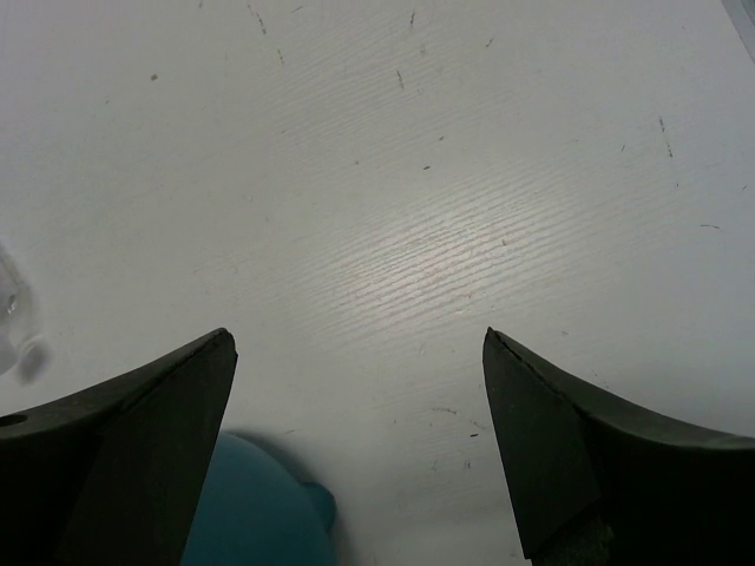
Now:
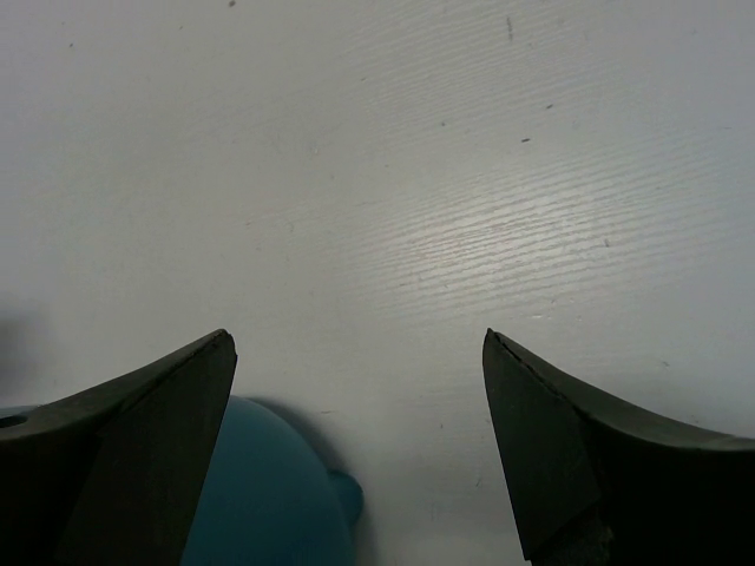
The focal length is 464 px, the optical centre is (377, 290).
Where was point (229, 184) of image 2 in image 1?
[171, 238]
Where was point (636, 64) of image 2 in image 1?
[502, 98]
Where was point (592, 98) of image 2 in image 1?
[474, 128]
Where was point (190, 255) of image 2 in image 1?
[141, 309]
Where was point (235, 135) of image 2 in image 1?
[171, 193]
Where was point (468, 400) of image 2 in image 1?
[414, 395]
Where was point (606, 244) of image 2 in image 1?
[504, 243]
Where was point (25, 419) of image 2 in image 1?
on the gripper
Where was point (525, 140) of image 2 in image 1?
[426, 168]
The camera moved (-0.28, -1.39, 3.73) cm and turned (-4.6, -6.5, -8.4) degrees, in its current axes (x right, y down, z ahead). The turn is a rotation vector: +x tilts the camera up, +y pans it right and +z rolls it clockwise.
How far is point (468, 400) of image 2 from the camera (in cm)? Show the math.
Match in image 1: (414, 395)
Lens distortion: small
Corrected for the turn = (414, 395) rotated by (4.6, 6.5, 8.4) degrees = (453, 366)
Parallax in y = 366 − 400 = -34 px
Pixels from centre = 366 − 290 = 76 px
Depth = (focal length × move down − pixels from centre × move ahead) ÷ parallax = (464 × (-1.39) − 76 × 3.73) ÷ (-34) = (-644.96 − 283.48) ÷ (-34) = -928.44 ÷ (-34) = 27.3 cm
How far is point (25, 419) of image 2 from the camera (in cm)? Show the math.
Match in image 1: it moves with the camera, so can't triangulate
Depth ≈ 7.8 cm
